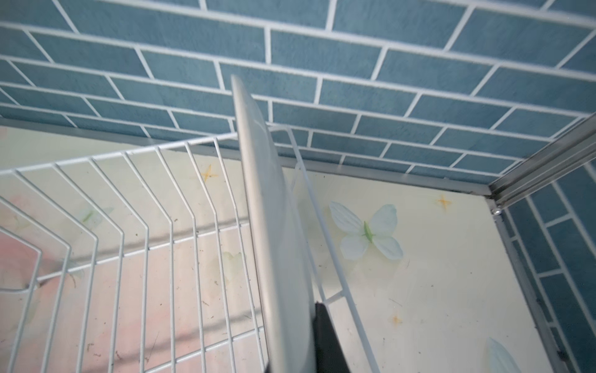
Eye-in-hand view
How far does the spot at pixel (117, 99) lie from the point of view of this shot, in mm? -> roughly 309 millimeters
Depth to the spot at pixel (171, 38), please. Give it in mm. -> roughly 234 millimeters
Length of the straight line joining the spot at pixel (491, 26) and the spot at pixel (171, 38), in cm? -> roughly 33.0 centimeters
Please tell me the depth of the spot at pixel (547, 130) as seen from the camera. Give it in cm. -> roughly 29.2 centimeters
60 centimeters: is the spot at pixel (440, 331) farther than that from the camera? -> no
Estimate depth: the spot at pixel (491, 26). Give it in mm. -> roughly 203 millimeters
